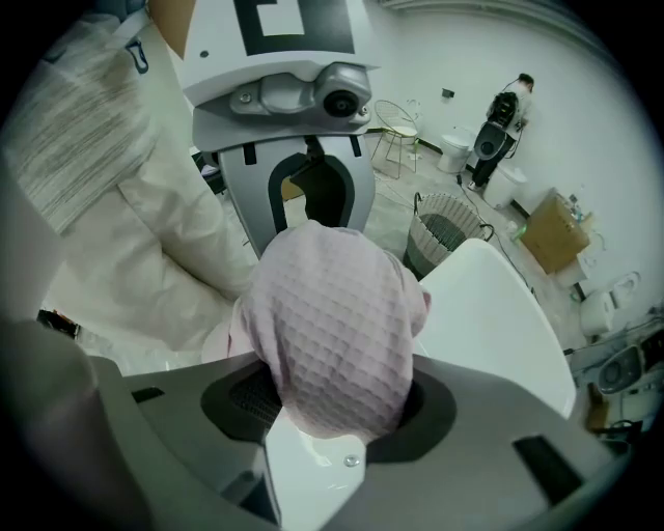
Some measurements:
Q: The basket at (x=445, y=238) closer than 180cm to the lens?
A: Yes
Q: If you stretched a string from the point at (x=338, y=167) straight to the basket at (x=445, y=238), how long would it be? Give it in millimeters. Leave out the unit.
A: 1065
